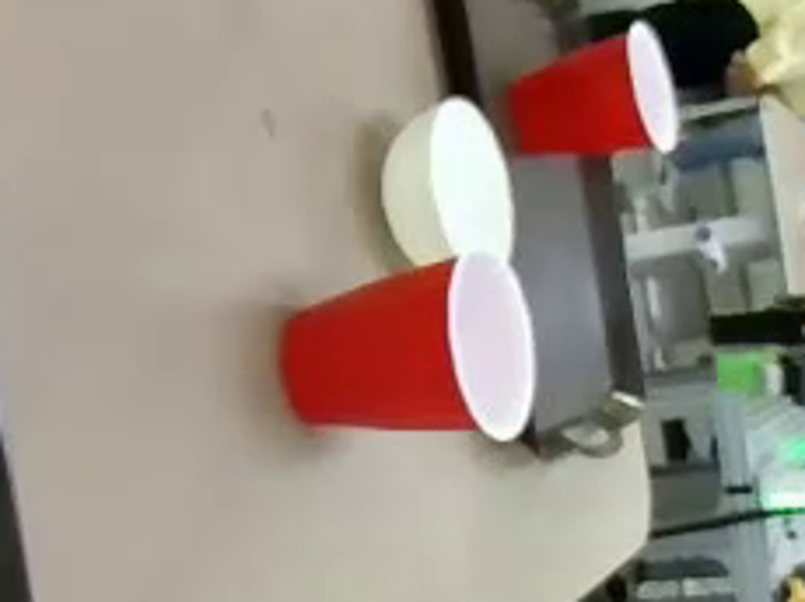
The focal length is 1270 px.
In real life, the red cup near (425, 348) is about 135mm long.
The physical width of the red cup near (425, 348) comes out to 78mm.
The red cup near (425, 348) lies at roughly 620mm from the camera.
